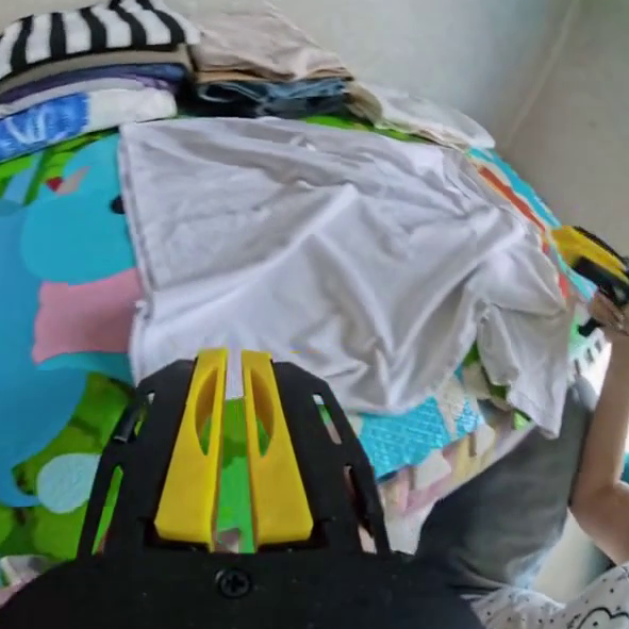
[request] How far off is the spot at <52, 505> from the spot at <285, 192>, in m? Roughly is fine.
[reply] 0.49 m
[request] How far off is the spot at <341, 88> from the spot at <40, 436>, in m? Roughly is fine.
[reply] 0.90 m
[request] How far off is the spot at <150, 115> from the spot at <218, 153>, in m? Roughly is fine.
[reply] 0.22 m
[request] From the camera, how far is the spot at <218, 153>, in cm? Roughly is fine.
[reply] 47 cm
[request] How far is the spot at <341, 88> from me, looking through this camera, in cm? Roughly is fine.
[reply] 66 cm
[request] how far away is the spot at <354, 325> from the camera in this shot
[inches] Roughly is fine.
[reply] 14 in
